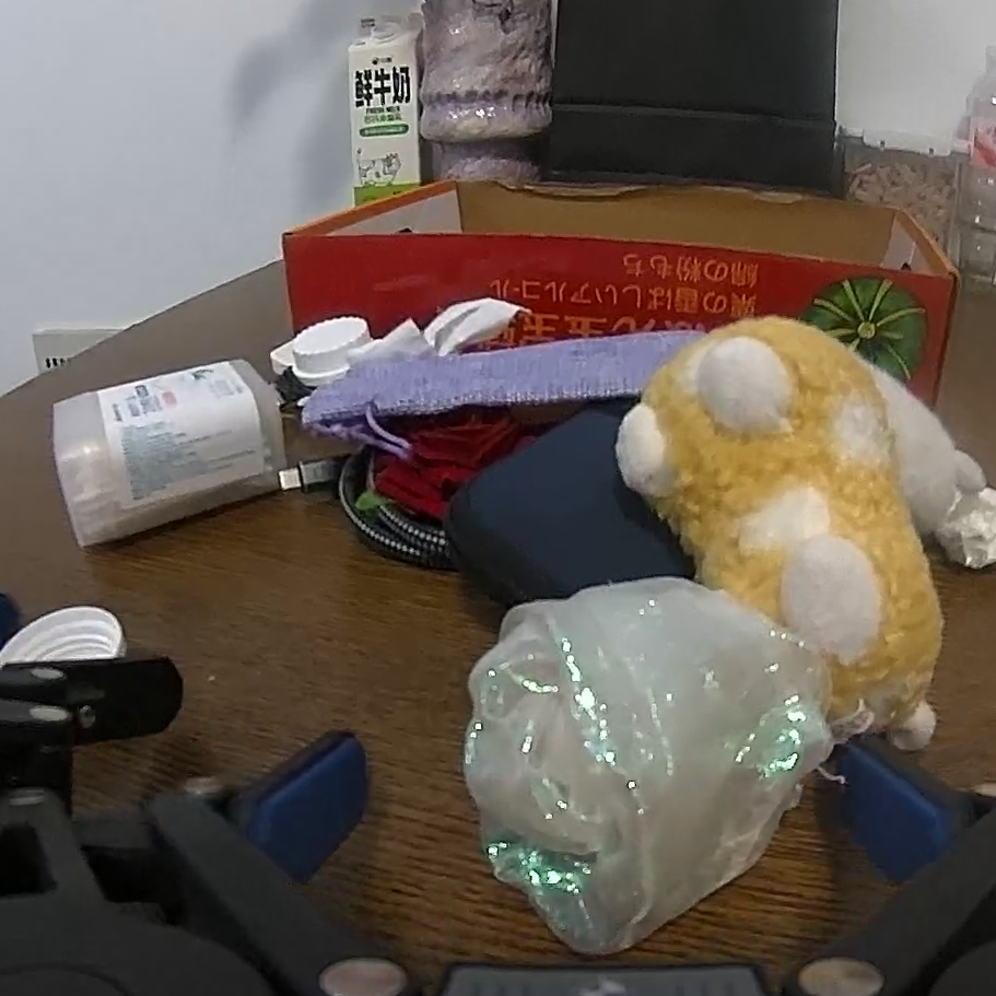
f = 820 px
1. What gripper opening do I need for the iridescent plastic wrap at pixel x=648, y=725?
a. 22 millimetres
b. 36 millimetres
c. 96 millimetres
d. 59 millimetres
d
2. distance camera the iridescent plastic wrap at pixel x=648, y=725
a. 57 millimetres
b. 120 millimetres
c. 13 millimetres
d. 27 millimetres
b
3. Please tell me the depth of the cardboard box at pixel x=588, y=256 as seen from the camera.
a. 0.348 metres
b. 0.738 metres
a
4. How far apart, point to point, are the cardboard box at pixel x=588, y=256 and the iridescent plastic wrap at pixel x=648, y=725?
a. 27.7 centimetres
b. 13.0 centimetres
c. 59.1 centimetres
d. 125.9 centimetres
a
